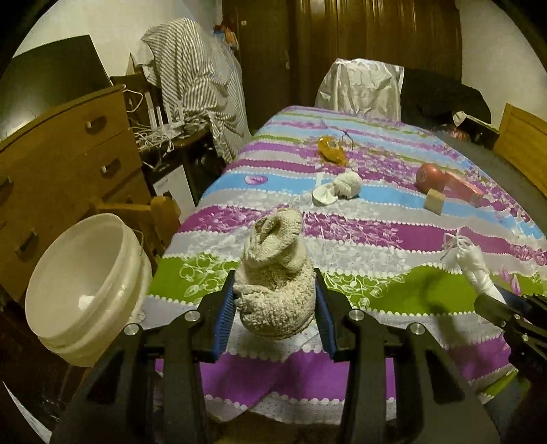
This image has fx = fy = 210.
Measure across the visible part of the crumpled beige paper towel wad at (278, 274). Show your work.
Real size ≈ 4.2 cm
Opposite edges: (232, 286), (313, 266)
Apparent size = √((313 - 232)² + (286 - 266)²) = 83 px
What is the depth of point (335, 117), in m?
0.926
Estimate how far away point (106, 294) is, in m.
0.162
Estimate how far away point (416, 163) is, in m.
0.524
